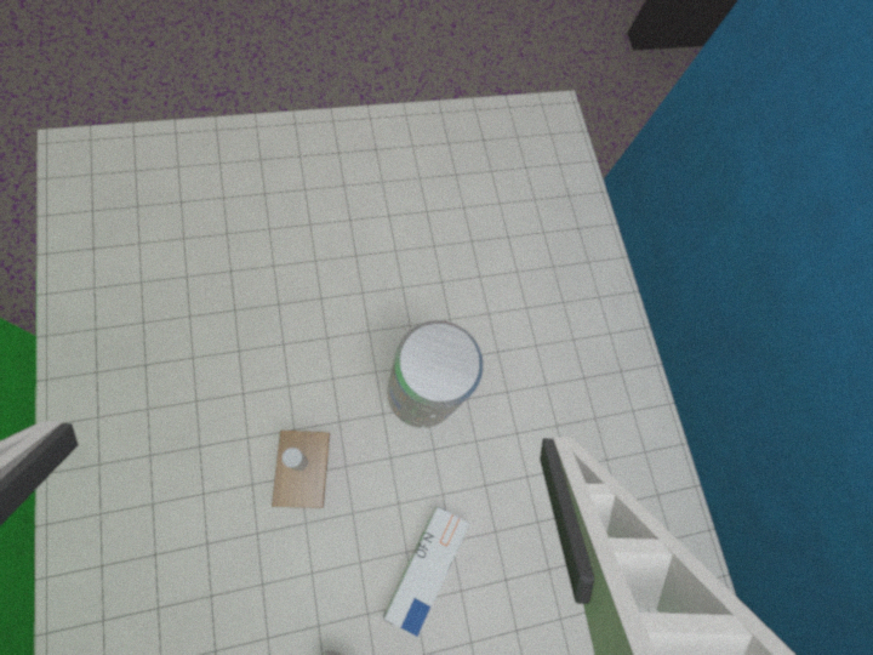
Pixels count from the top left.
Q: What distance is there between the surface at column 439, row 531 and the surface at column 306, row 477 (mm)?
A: approximately 121 mm
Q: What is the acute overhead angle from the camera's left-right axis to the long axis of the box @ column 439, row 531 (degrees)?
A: approximately 63 deg
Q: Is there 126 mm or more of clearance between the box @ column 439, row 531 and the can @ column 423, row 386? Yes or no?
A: no
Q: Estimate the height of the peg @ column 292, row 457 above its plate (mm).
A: approximately 56 mm
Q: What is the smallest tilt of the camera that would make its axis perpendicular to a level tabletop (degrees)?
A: approximately 19 deg
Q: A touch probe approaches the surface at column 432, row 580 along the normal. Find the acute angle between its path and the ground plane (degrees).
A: approximately 90 deg
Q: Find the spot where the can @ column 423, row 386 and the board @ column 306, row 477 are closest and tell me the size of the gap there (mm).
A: approximately 58 mm
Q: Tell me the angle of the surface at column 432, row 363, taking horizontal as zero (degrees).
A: approximately 0 deg
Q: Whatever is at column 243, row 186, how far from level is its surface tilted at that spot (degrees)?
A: approximately 0 deg
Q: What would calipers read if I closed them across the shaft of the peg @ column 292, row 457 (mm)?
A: approximately 14 mm
